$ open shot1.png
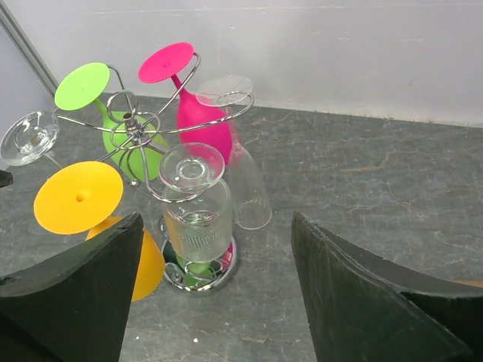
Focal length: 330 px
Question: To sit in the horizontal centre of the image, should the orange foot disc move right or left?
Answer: right

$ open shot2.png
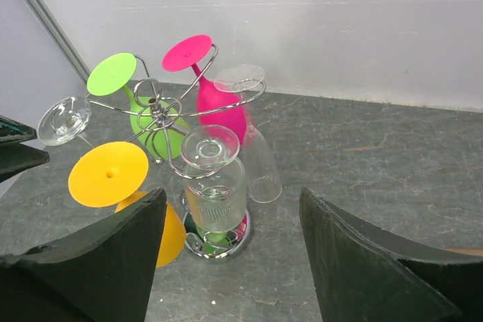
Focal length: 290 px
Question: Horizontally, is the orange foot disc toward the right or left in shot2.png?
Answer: left

